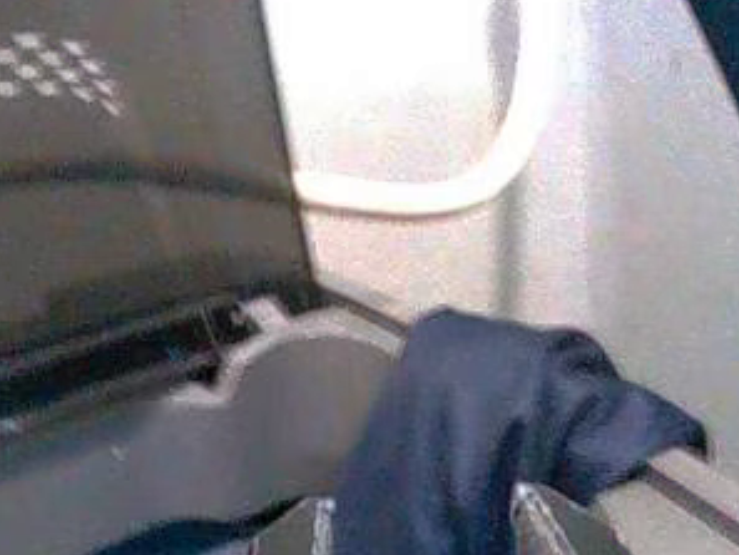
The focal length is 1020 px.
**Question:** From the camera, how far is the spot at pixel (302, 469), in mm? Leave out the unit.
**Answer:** 519

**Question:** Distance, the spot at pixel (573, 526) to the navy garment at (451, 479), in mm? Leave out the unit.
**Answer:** 302

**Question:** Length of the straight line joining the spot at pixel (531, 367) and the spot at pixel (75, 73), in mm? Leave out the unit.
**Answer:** 232

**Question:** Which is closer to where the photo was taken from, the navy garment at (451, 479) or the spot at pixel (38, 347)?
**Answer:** navy garment at (451, 479)

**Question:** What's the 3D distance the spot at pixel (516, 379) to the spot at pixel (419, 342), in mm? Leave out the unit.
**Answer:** 59

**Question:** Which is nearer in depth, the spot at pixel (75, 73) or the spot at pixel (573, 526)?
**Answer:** spot at pixel (573, 526)

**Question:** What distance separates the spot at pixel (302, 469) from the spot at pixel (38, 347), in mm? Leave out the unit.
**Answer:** 148

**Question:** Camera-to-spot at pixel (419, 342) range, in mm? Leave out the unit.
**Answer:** 461

